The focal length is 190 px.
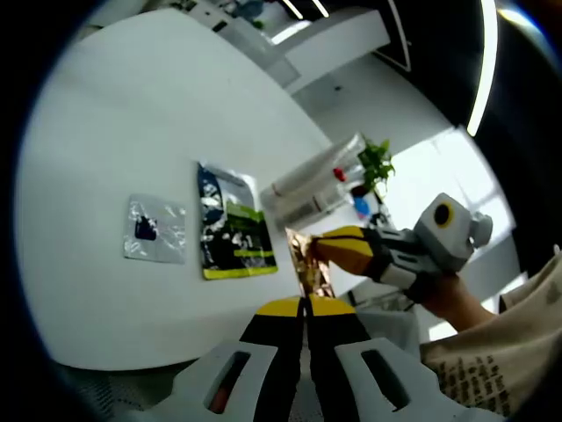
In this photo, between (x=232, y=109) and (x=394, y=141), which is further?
(x=394, y=141)

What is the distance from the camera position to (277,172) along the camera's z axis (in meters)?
0.40

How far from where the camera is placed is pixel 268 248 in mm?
262

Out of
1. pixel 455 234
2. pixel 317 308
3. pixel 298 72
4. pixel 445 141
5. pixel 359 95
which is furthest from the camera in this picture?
pixel 359 95

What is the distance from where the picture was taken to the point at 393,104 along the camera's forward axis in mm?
2209

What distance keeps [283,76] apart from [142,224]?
2028mm

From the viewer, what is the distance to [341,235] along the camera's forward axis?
6.57 inches

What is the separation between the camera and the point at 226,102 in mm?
341

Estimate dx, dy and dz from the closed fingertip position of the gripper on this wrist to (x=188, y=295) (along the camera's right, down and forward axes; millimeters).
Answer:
(-99, 22, 14)

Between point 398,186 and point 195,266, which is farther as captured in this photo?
point 398,186

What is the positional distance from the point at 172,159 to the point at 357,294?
7.800 feet

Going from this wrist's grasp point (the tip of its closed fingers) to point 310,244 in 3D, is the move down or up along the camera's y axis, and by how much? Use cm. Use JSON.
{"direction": "up", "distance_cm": 2.6}

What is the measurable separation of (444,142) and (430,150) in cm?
28.2

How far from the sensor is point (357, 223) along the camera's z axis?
2.907ft

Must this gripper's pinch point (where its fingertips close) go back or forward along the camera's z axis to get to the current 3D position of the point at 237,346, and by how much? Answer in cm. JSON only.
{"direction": "back", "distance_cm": 6.9}

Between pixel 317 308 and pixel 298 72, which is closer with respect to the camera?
pixel 317 308

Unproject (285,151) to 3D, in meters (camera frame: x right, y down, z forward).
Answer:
(-0.038, -0.182, 0.502)

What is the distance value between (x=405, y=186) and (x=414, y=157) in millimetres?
446

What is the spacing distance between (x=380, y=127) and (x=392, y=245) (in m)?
2.74

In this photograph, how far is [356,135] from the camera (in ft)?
0.72

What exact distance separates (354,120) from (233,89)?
260.3 cm

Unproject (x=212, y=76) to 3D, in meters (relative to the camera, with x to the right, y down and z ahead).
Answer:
(-0.223, -0.358, 0.335)

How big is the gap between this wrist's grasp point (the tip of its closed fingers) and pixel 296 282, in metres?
0.17

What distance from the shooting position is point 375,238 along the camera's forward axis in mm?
173

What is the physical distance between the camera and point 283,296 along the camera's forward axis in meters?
0.24

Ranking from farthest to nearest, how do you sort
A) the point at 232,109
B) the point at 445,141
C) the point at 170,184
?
1. the point at 445,141
2. the point at 232,109
3. the point at 170,184

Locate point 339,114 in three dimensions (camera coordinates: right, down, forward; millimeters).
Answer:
(643, -1625, 2621)
